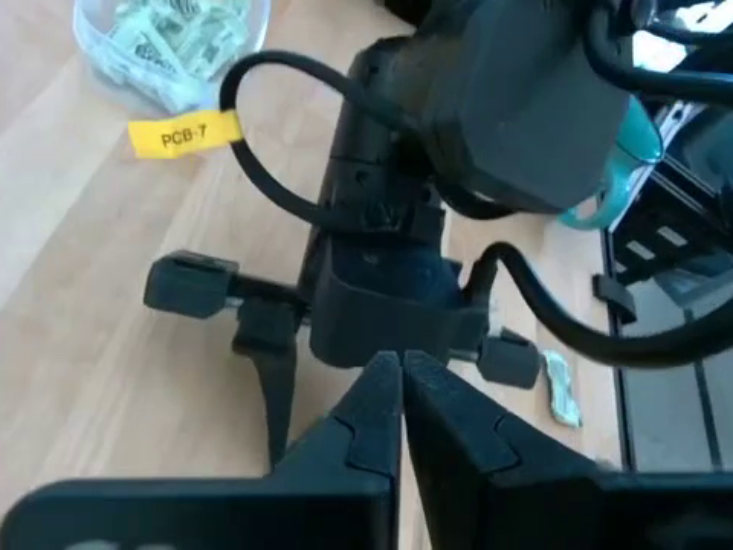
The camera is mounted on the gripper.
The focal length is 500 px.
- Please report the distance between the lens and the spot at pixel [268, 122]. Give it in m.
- 0.344 meters.
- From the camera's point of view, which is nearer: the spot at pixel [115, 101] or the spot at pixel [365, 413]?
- The spot at pixel [365, 413].
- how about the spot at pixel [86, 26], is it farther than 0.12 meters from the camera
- Yes.
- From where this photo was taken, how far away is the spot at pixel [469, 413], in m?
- 0.075 meters.
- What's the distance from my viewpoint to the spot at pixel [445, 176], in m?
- 0.150 meters.
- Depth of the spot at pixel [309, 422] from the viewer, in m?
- 0.266 meters.
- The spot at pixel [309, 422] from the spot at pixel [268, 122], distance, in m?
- 0.205 meters.
